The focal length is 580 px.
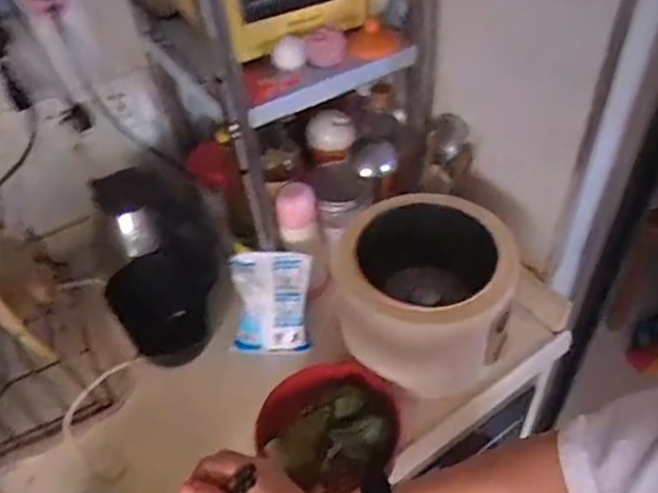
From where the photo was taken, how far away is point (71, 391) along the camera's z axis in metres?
0.716

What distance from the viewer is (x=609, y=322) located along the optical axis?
1.531 metres

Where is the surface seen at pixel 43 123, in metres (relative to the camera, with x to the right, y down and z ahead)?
(-0.365, -0.159, 0.770)

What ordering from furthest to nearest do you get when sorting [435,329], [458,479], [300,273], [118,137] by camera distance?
1. [118,137]
2. [300,273]
3. [435,329]
4. [458,479]

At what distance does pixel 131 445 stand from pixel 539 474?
1.648 feet

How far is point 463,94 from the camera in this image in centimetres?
90.2

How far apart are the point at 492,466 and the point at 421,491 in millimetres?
58

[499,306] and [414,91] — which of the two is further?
[414,91]

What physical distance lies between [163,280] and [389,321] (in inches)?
12.90

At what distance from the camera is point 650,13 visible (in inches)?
21.79

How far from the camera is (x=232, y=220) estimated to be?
78.9 cm

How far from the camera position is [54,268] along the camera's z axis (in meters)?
0.841

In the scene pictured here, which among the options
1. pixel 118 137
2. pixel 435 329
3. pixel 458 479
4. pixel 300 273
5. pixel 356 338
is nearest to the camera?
pixel 458 479

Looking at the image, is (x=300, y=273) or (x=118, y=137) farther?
(x=118, y=137)

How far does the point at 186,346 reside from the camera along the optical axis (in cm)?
80.0

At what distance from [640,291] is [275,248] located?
1118mm

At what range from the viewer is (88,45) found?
0.755 meters

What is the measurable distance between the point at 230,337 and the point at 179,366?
76 mm

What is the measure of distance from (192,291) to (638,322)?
1.255 metres

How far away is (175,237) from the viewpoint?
0.767 metres

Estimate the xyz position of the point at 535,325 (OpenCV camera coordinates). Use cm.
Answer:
(28.1, 10.7, 76.5)

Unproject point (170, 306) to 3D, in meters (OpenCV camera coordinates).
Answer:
(-0.209, 0.080, 0.788)
